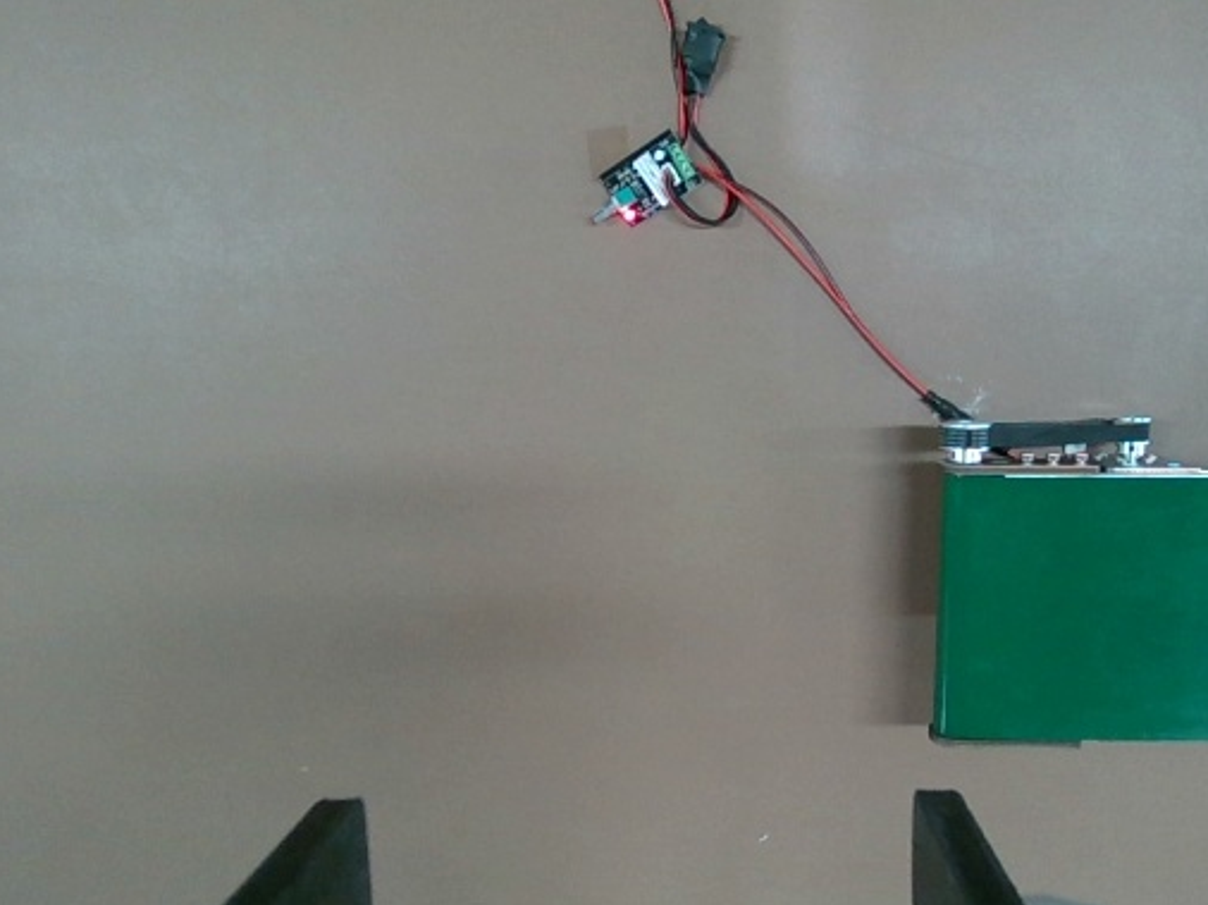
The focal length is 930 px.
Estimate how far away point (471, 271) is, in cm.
55.1
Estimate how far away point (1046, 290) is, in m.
0.539
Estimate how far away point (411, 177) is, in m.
0.545
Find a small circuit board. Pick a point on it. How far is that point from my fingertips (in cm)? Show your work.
Where the fingertips would meet: at (646, 816), depth ≈ 16.4 cm
Small circuit board: at (657, 170), depth ≈ 53.0 cm
Ahead = object depth − fingertip depth = 53.0 − 16.4 = 36.6 cm
Right of the fingertips ≈ -1.7 cm
Down from the fingertips ≈ -23.2 cm
Straight-line distance = √(ahead² + right² + down²) = √(36.6² + (-1.7)² + (-23.2)²) = 43.4 cm
